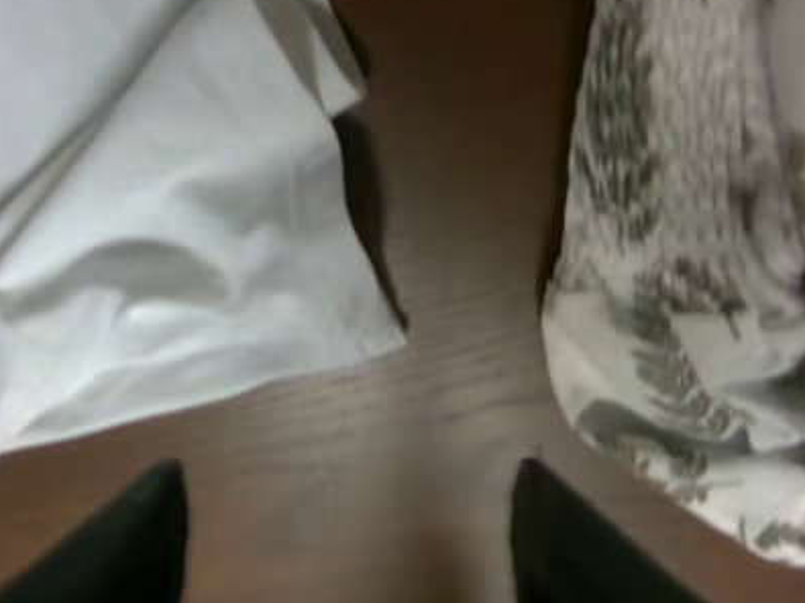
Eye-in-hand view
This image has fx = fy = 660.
Q: The white cloth at 31,243 — left of the gripper or not?
A: Yes
Q: how far ahead along the gripper direction is the white cloth at 31,243
Answer in millimetres.
A: 133 mm in the pointing direction.
